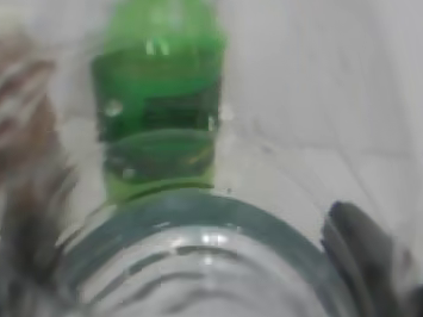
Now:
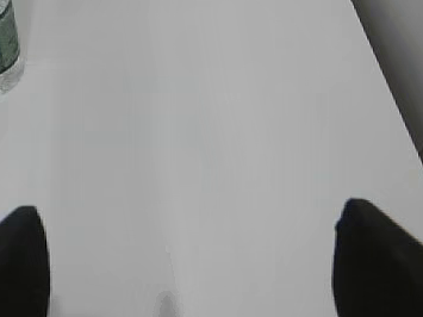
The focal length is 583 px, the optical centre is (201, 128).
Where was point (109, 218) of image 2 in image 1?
out of view
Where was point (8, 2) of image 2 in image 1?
out of view
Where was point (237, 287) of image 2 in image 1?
out of view
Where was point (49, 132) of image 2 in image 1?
out of view
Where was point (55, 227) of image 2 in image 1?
out of view
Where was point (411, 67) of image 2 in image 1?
out of view
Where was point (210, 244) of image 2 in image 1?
out of view
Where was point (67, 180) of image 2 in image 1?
out of view
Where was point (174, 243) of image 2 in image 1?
out of view
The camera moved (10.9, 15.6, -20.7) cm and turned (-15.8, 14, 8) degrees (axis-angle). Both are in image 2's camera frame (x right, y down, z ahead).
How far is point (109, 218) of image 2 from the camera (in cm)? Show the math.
Same point in image 1: out of view, so can't triangulate
Depth: about 38.8 cm
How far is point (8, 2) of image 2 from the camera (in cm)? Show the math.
Same point in image 1: out of view, so can't triangulate
Depth: about 39.4 cm
